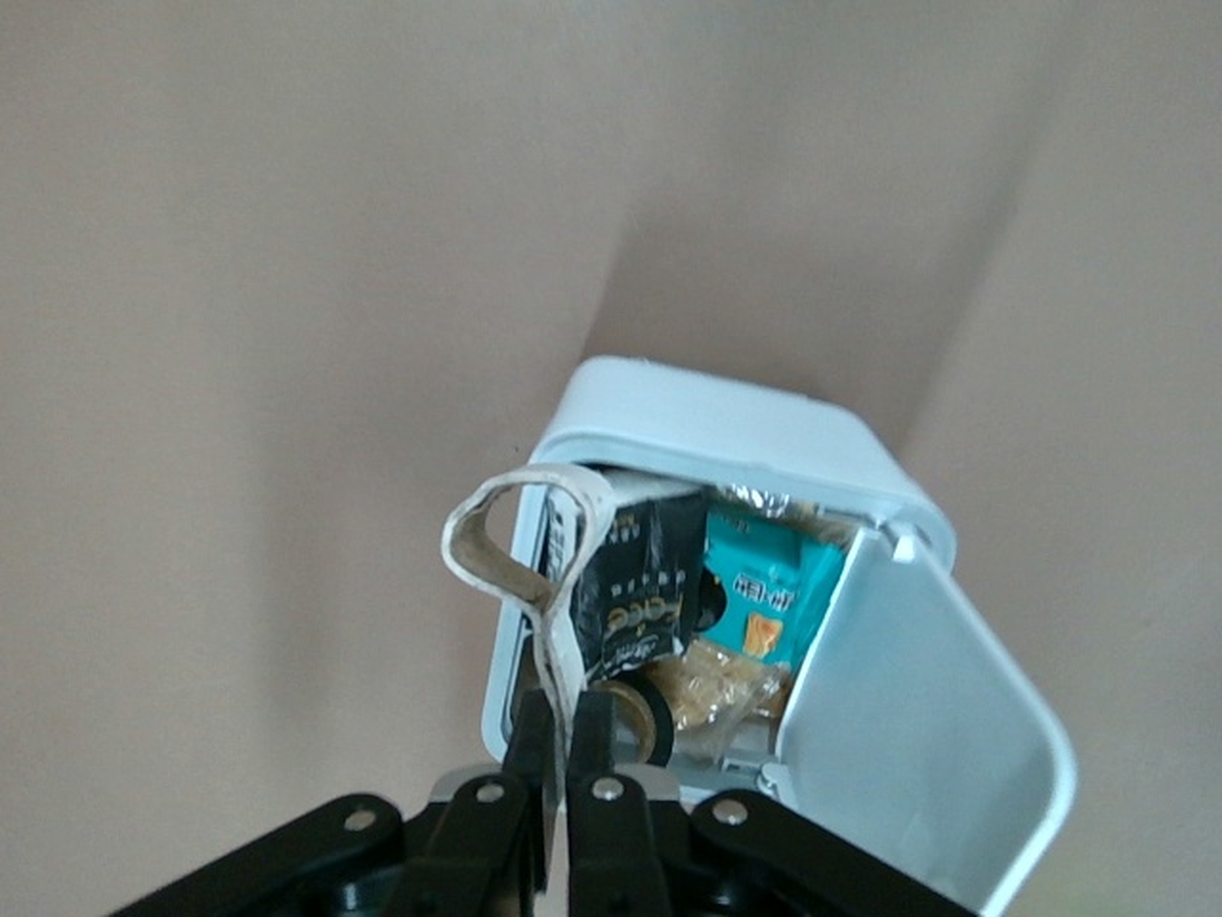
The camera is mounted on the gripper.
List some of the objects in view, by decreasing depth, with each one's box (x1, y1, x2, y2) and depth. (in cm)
clear plastic wrapper: [645, 638, 789, 762]; 30.1 cm
tape roll: [592, 671, 674, 766]; 29.3 cm
teal snack packet: [703, 504, 846, 671]; 27.1 cm
clear plastic wrapper: [712, 485, 859, 550]; 27.1 cm
black snack packet: [544, 470, 708, 680]; 25.6 cm
white plastic bin: [483, 357, 1075, 915]; 22.8 cm

